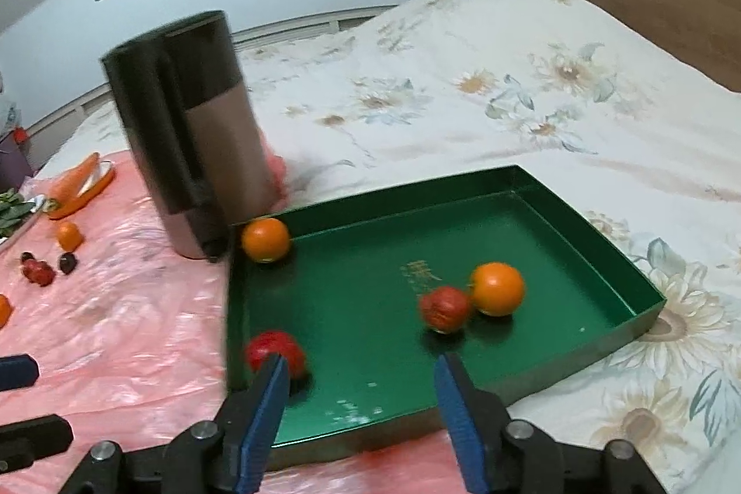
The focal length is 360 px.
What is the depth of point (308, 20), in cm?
163.3
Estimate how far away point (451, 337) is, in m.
0.234
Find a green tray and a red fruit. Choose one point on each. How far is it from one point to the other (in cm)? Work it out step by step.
Green tray: pixel (354, 274), depth ≈ 29.2 cm
Red fruit: pixel (445, 308), depth ≈ 21.5 cm
Gap across the image ≈ 6.0 cm
Depth gap = 29.2 - 21.5 = 7.7 cm
Distance = sqrt(gap across the image^2 + depth gap^2) = sqrt(6.0^2 + 7.7^2) = 9.8 cm
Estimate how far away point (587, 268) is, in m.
0.266
